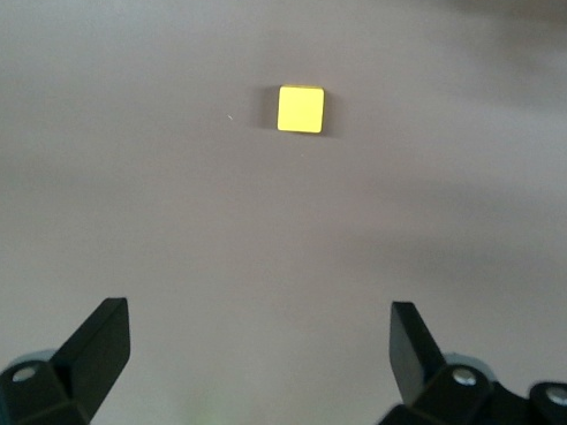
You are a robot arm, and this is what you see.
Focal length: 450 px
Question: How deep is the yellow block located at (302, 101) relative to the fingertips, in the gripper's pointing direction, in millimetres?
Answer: 362 millimetres

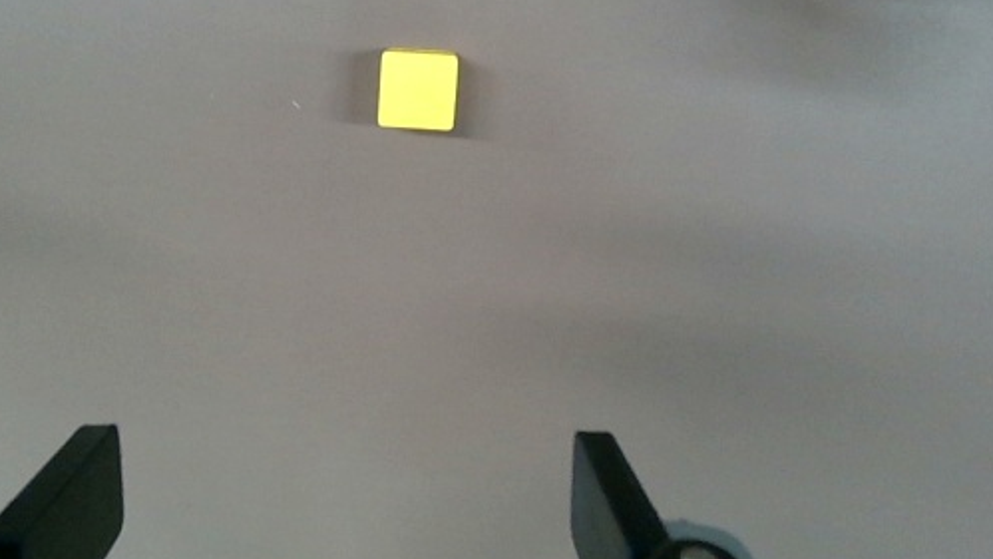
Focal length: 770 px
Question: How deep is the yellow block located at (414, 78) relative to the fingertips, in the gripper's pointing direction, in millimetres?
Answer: 350 millimetres

